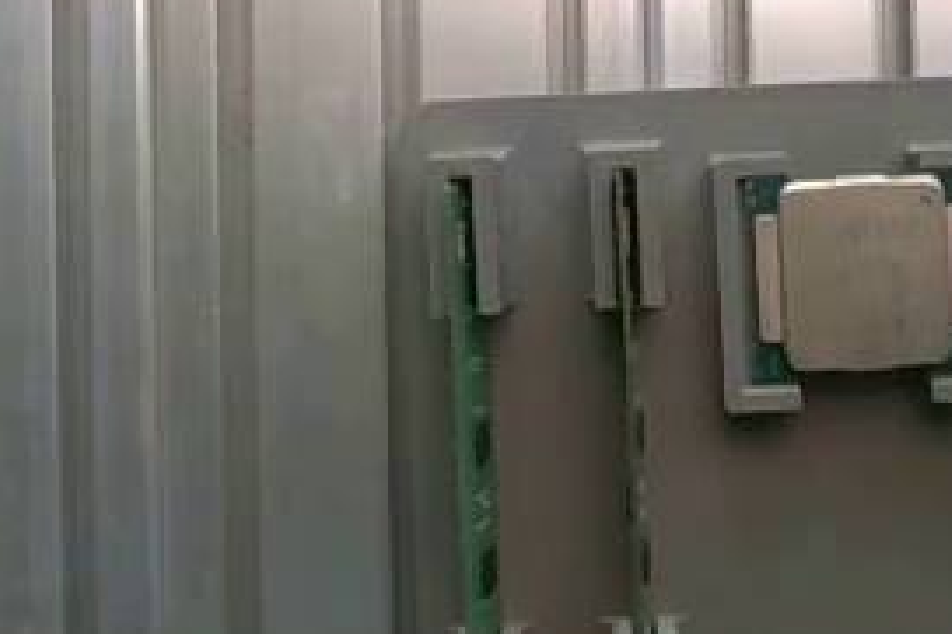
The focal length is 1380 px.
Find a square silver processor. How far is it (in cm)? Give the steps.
Position in the image: (866, 267)
Endpoints: (866, 176), (866, 369)
Apparent size = 369 - 176 = 193 px
Real size ≈ 4.3 cm
Depth = focal length · real size / apparent size = 1380 · 4.3 / 193 = 30.7 cm
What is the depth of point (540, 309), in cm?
32.4
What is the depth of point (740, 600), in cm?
32.3
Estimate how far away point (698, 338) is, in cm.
32.4
